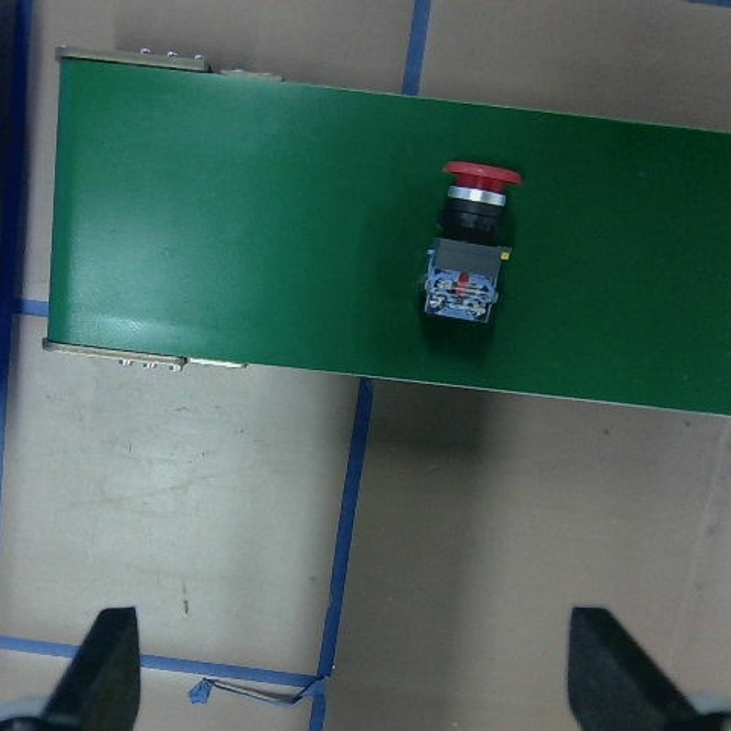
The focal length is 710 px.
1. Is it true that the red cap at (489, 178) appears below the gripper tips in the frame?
no
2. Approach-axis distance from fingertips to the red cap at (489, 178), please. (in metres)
0.227 metres
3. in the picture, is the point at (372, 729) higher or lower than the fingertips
lower
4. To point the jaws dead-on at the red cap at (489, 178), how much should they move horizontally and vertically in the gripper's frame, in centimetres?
right: 8.2 centimetres / up: 13.2 centimetres
